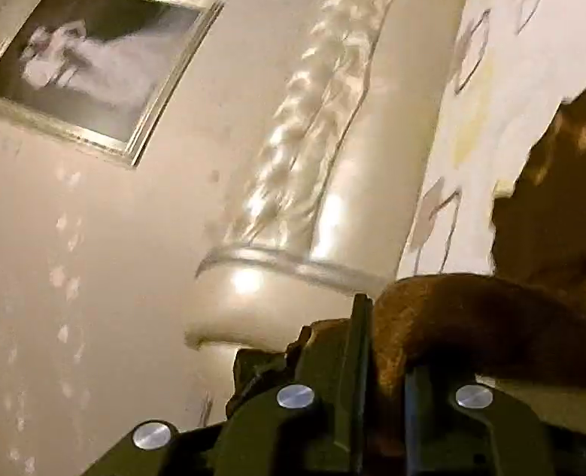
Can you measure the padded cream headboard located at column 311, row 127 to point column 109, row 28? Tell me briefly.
It comes to 1.21 meters.
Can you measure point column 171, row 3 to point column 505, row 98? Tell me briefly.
It comes to 1.78 meters.
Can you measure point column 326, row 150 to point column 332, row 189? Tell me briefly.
It comes to 0.14 meters.
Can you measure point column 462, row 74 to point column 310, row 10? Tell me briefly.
It comes to 0.84 meters.
